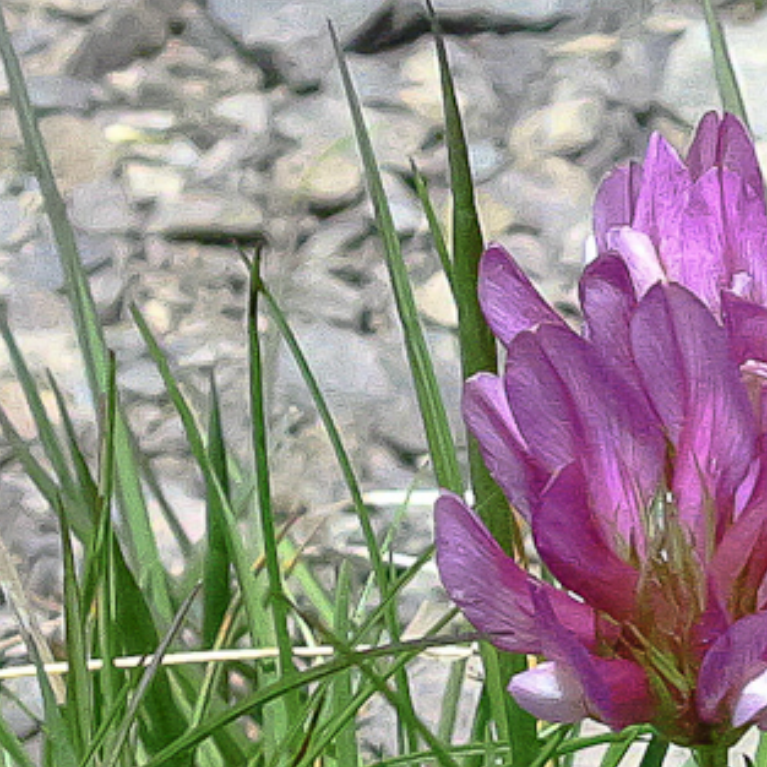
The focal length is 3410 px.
<question>What is the depth value of the flower head at column 699, row 457?</question>
<answer>As far as I can tell, the flower head at column 699, row 457 is 19.0 cm from the camera.</answer>
